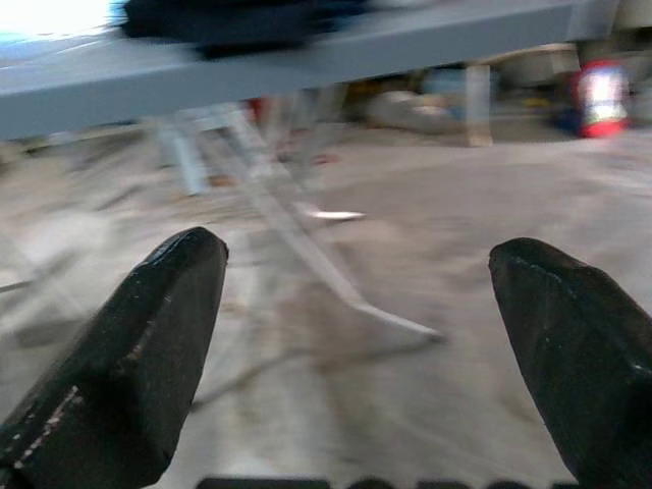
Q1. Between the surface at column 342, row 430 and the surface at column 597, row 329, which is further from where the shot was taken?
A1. The surface at column 342, row 430, by depth.

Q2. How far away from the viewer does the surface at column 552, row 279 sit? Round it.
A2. About 0.08 m.

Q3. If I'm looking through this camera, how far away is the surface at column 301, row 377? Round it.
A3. Approximately 0.94 m.

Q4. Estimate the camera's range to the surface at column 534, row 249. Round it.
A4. Estimated at 0.09 m.

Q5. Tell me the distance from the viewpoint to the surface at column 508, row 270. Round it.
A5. 0.09 m, roughly.

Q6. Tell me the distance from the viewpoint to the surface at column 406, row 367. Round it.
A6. Its depth is about 0.95 m.

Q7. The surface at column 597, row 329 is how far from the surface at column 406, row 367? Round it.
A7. Best guess: 0.93 m.

